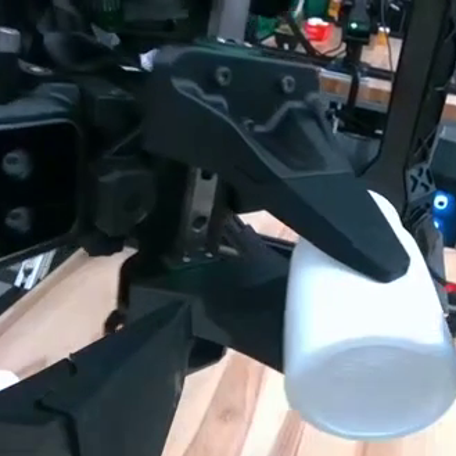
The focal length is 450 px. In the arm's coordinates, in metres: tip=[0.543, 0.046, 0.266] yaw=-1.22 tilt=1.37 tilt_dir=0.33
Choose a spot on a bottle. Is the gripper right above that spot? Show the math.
Bottle: at (372, 361)
Spot straight below the gripper: (338, 324)
Offset right in the image ≈ 0.005 m
Offset up in the image ≈ -0.016 m
Image right, in the arm's axes = (cos(yaw), sin(yaw)) = (cos(-1.22), sin(-1.22)) = (0.344, -0.939)
Image up, in the arm's axes = (-sin(yaw), cos(yaw)) = (0.939, 0.344)
Move = offset right × image right + offset up × image up = 0.005 × (0.344, -0.939) + (-0.016) × (0.939, 0.344) = (-0.013, -0.010) m
New position = tip + move = (0.543, 0.046) + (-0.013, -0.010) = (0.530, 0.036) m
Distance to move = √((-0.013)² + (-0.010)²) = 0.016 m
Lined up (within 0.02 m)? 0.016 < 0.02, so yes
